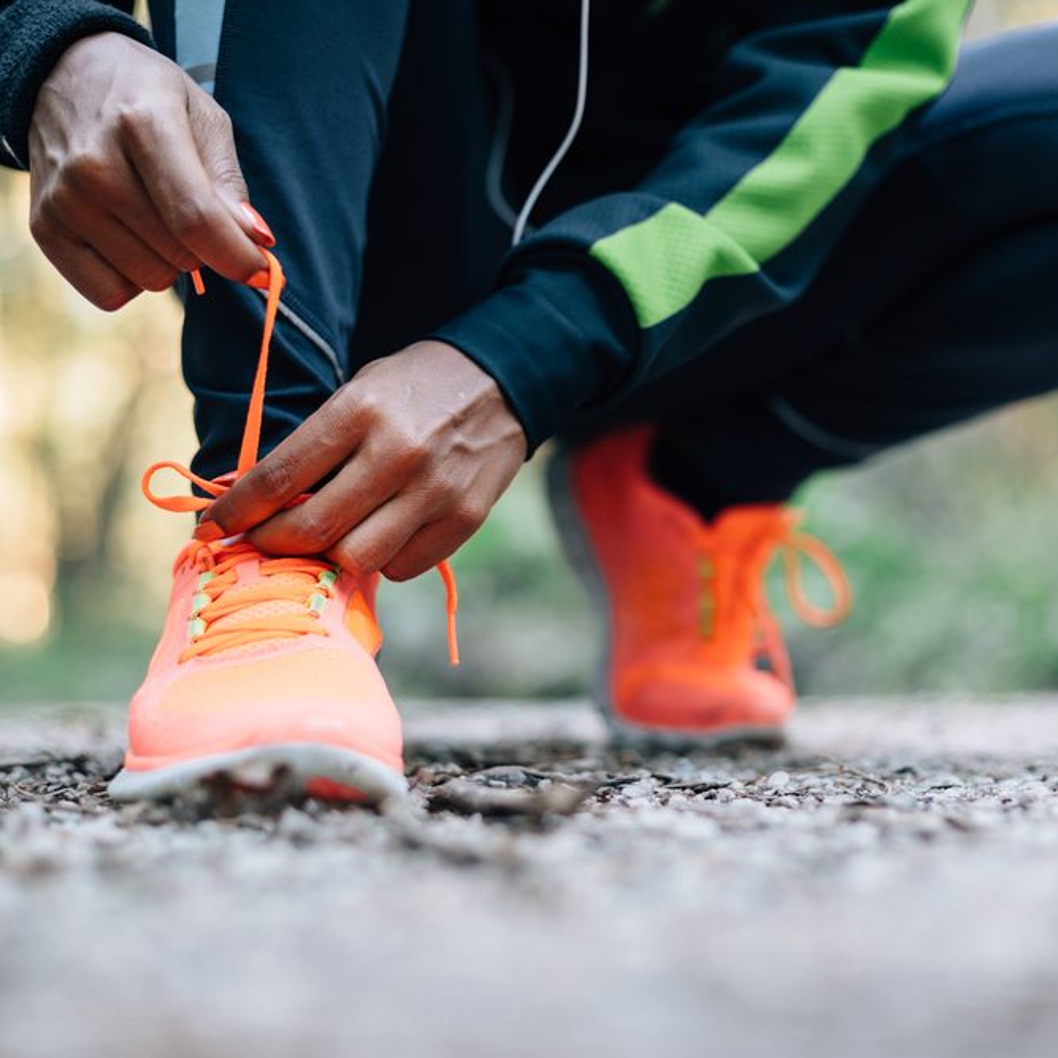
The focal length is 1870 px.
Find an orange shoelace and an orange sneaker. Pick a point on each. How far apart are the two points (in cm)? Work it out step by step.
Orange shoelace: pixel (222, 560), depth ~ 69.0 cm
Orange sneaker: pixel (265, 663), depth ~ 63.6 cm
Difference across the image ~ 4.3 cm
Depth difference = 69.0 - 63.6 = 5.4 cm
Total distance = sqrt(difference across the image**2 + depth difference**2) = sqrt(4.3**2 + 5.4**2) = 6.9 cm
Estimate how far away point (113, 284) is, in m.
0.68
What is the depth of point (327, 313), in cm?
71.2
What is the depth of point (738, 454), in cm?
100.8
